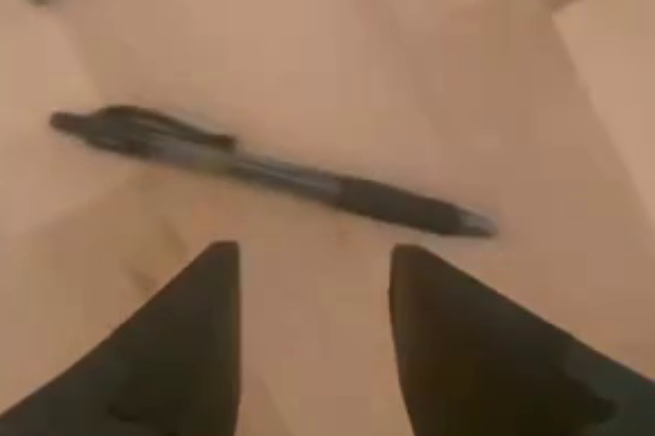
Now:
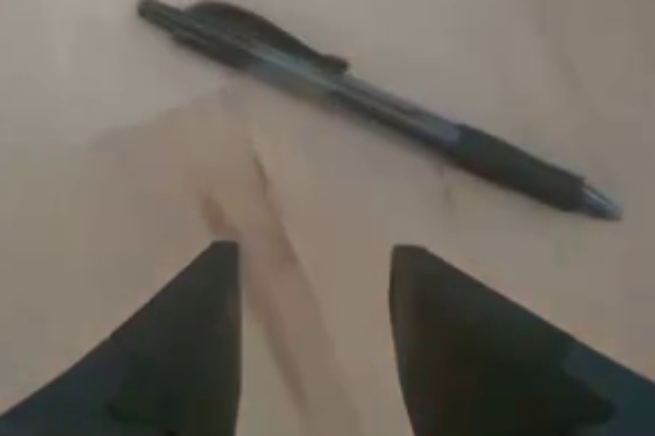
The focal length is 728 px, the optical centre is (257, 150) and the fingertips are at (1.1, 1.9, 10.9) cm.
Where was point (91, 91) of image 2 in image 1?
[23, 194]
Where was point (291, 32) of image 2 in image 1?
[185, 121]
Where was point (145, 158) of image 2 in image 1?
[76, 243]
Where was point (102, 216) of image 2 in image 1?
[47, 296]
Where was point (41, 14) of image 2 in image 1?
out of view
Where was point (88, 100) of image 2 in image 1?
[22, 202]
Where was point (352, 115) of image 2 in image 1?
[247, 182]
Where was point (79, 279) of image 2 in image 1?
[35, 350]
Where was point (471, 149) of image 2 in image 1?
[354, 196]
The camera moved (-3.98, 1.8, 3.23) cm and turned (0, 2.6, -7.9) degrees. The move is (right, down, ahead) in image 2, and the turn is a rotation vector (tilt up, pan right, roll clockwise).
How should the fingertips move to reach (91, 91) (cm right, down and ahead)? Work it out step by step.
Same point in image 1: (23, 194)
Lens distortion: small
With the camera's turn undone = (23, 194) rotated by (0, -2.6, 7.9) degrees = (-18, 159)
Disparity in x = -18 - 91 = -109 px
Pixels from centre = -18 - 257 = -275 px
Depth = (focal length × move right - pixels from centre × move ahead) / disparity = (728 × (-3.98) - (-275) × 3.23) / (-109) = (-2897.44 - (-888.25)) / (-109) = -2009.19 / (-109) = 18.4 cm
Right of the camera = (x - centre x) × depth / focal length = (91 - 257) × 18.4 / 728 = -4.2 cm
Down from the camera = (y - centre y) × depth / focal length = (91 - 150) × 18.4 / 728 = -1.5 cm
Offset = (right, down, depth) - fingertips = (-4.2, -1.5, 18.4) - (1.1, 1.9, 10.9) = (-5.3, -3.4, 7.5) cm
If I closed now, would that point be between the fingertips? no
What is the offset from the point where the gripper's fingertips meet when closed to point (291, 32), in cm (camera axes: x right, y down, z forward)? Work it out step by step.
Same point in image 1: (185, 121)
Lens distortion: small
With the camera's turn undone = (185, 121) rotated by (0, -2.6, 7.9) degrees = (156, 109)
Disparity in x = 156 - 291 = -135 px
Pixels from centre = 156 - 257 = -101 px
Depth = (focal length × move right - pixels from centre × move ahead) / disparity = (728 × (-3.98) - (-101) × 3.23) / (-135) = (-2897.44 - (-326.23)) / (-135) = -2571.21 / (-135) = 19.0 cm
Right of the camera = (x - centre x) × depth / focal length = (291 - 257) × 19.0 / 728 = 0.9 cm
Down from the camera = (y - centre y) × depth / focal length = (32 - 150) × 19.0 / 728 = -3.1 cm
Offset = (right, down, depth) - fingertips = (0.9, -3.1, 19.0) - (1.1, 1.9, 10.9) = (-0.2, -5.0, 8.1) cm
If I closed now, would that point be between the fingertips? no
